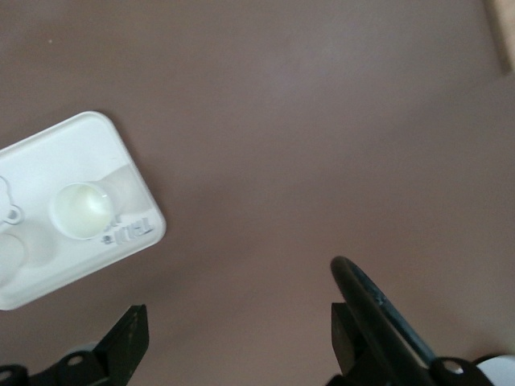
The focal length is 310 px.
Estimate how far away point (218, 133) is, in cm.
47.6
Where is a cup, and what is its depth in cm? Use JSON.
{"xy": [83, 208], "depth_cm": 47.5}
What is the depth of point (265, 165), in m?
0.491
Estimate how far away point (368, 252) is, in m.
0.532
